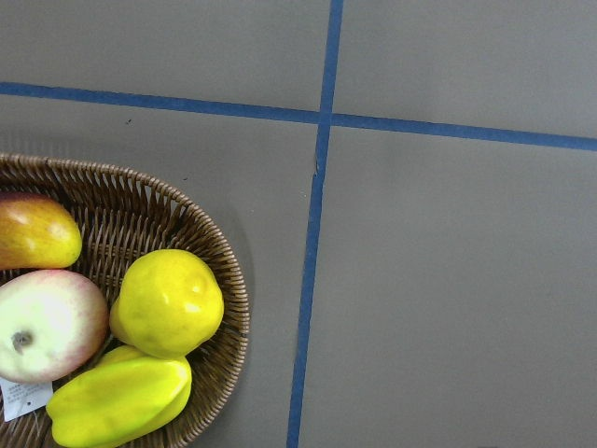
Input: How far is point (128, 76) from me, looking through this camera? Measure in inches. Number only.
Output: 13.7
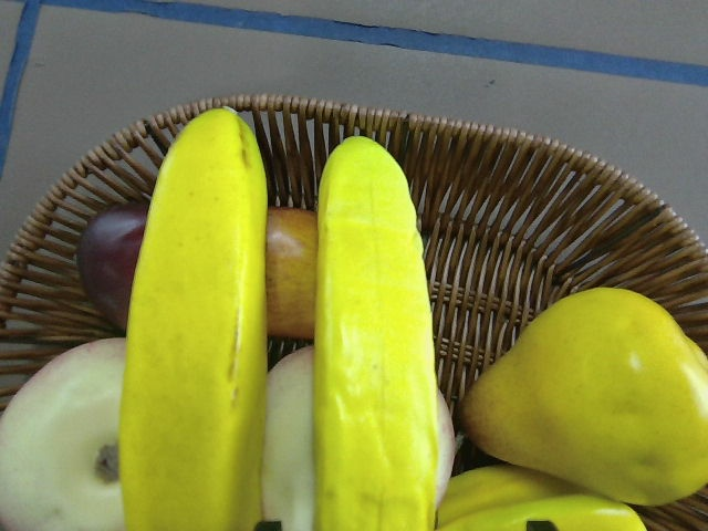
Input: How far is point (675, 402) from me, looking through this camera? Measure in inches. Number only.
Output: 6.3
